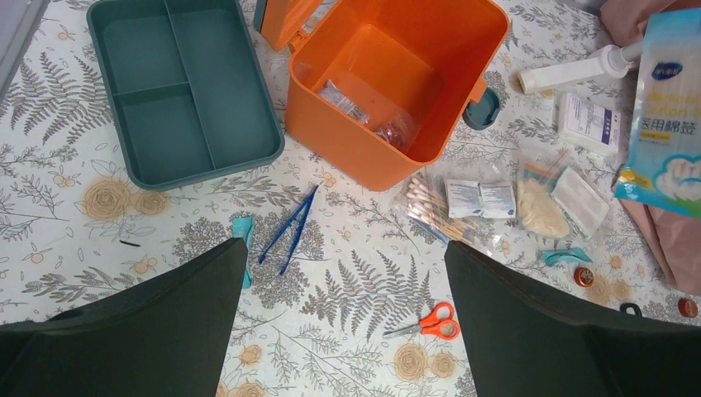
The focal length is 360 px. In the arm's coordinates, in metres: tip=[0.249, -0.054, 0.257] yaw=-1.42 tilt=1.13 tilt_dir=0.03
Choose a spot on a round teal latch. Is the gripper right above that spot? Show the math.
Round teal latch: pixel (480, 113)
Spot straight below the gripper: (292, 274)
Offset right in the picture ≈ 0.175 m
Offset up in the picture ≈ 0.158 m
Picture right, in the arm's axes = (cos(yaw), sin(yaw)) = (cos(-1.42), sin(-1.42)) = (0.150, -0.989)
Picture up, in the arm's axes = (-sin(yaw), cos(yaw)) = (0.989, 0.150)
Move = offset right · picture right + offset up · picture up = 0.175 · (0.150, -0.989) + 0.158 · (0.989, 0.150) = (0.183, -0.149) m
Goal = tip + move = (0.249, -0.054) + (0.183, -0.149) = (0.432, -0.203) m
Length of the move = √(0.183² + (-0.149)²) = 0.236 m
Lined up (within 0.02 m)? 0.236 ≥ 0.02, so no
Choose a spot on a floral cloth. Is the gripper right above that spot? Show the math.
Floral cloth: pixel (364, 283)
Spot straight below the gripper: (292, 274)
Offset right in the picture ≈ 0.082 m
Offset up in the picture ≈ -0.008 m
Picture right, in the arm's axes = (cos(yaw), sin(yaw)) = (cos(-1.42), sin(-1.42)) = (0.150, -0.989)
Picture up, in the arm's axes = (-sin(yaw), cos(yaw)) = (0.989, 0.150)
Move = offset right · picture right + offset up · picture up = 0.082 · (0.150, -0.989) + (-0.008) · (0.989, 0.150) = (0.004, -0.082) m
Goal = tip + move = (0.249, -0.054) + (0.004, -0.082) = (0.253, -0.136) m
Length of the move = √(0.004² + (-0.082)²) = 0.082 m
Lined up (within 0.02 m)? 0.082 ≥ 0.02, so no
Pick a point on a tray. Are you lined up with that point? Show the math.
Tray: pixel (196, 117)
Spot straight below the gripper: (292, 274)
Offset right in the picture ≈ -0.113 m
Offset up in the picture ≈ 0.169 m
Picture right, in the arm's axes = (cos(yaw), sin(yaw)) = (cos(-1.42), sin(-1.42)) = (0.150, -0.989)
Picture up, in the arm's axes = (-sin(yaw), cos(yaw)) = (0.989, 0.150)
Move = offset right · picture right + offset up · picture up = -0.113 · (0.150, -0.989) + 0.169 · (0.989, 0.150) = (0.150, 0.137) m
Goal = tip + move = (0.249, -0.054) + (0.150, 0.137) = (0.399, 0.083) m
Length of the move = √(0.150² + 0.137²) = 0.203 m
Lined up (within 0.02 m)? 0.203 ≥ 0.02, so no
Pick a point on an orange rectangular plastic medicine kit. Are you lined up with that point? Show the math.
Orange rectangular plastic medicine kit: pixel (402, 51)
Spot straight below the gripper: (292, 274)
Offset right in the picture ≈ 0.137 m
Offset up in the picture ≈ 0.299 m
Picture right, in the arm's axes = (cos(yaw), sin(yaw)) = (cos(-1.42), sin(-1.42)) = (0.150, -0.989)
Picture up, in the arm's axes = (-sin(yaw), cos(yaw)) = (0.989, 0.150)
Move = offset right · picture right + offset up · picture up = 0.137 · (0.150, -0.989) + 0.299 · (0.989, 0.150) = (0.316, -0.091) m
Goal = tip + move = (0.249, -0.054) + (0.316, -0.091) = (0.565, -0.145) m
Length of the move = √(0.316² + (-0.091)²) = 0.329 m
Lined up (within 0.02 m)? 0.329 ≥ 0.02, so no
